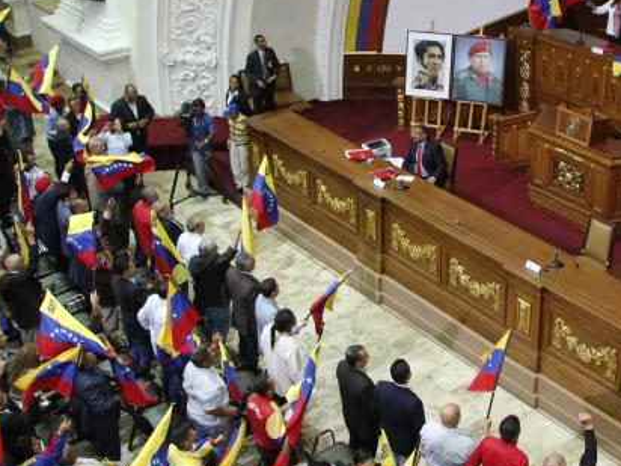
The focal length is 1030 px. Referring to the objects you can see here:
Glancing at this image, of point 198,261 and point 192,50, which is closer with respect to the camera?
point 198,261

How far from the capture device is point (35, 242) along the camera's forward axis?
34.6 feet

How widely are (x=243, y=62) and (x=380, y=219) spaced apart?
15.2ft

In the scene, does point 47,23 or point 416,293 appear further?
point 47,23

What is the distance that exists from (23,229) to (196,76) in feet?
15.8

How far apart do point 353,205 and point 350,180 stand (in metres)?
0.31

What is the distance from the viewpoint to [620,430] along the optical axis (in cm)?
805

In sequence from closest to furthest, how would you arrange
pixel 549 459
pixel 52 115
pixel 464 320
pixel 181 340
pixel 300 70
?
pixel 549 459
pixel 181 340
pixel 464 320
pixel 52 115
pixel 300 70

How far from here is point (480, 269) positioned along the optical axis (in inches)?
359

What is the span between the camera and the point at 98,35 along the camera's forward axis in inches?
581

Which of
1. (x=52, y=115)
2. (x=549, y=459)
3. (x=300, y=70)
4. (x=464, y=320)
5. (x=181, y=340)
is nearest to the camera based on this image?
(x=549, y=459)

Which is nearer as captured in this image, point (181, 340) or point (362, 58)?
point (181, 340)

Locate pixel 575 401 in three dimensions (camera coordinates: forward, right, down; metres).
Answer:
(8.44, 2.17, 1.39)

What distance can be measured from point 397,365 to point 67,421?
2.16 m

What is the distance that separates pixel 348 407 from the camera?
7286 mm

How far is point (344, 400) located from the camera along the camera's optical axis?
7.31m

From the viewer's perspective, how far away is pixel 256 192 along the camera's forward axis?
9.83m

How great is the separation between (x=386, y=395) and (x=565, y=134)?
4601 mm

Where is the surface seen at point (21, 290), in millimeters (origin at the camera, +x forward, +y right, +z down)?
(8863, -2347, 455)

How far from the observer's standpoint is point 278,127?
11792mm

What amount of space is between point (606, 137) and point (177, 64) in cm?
606

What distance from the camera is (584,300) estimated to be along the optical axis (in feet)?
26.6

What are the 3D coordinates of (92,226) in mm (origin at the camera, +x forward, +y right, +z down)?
(9298, -1880, -65)
